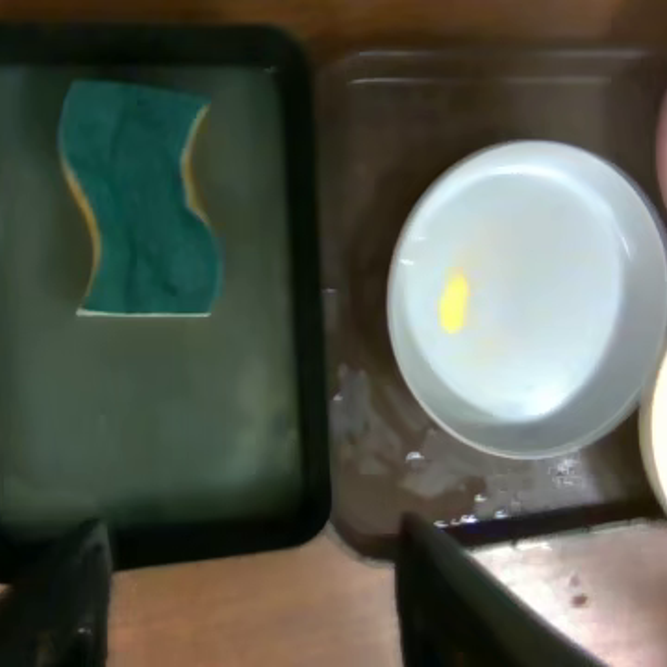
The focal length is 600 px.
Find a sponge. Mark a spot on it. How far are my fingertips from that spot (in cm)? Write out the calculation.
Where the fingertips would meet: pixel (251, 547), depth ≈ 9.5 cm
Sponge: pixel (130, 123), depth ≈ 29.9 cm
Forward = object depth − fingertip depth = 29.9 − 9.5 = 20.4 cm
Right of the fingertips ≈ -6.2 cm
Down from the fingertips ≈ -13.9 cm
Distance = √(forward² + right² + down²) = √(20.4² + (-6.2)² + (-13.9)²) = 25.5 cm
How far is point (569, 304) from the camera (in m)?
0.38
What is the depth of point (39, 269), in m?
0.32
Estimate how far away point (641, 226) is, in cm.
37.5
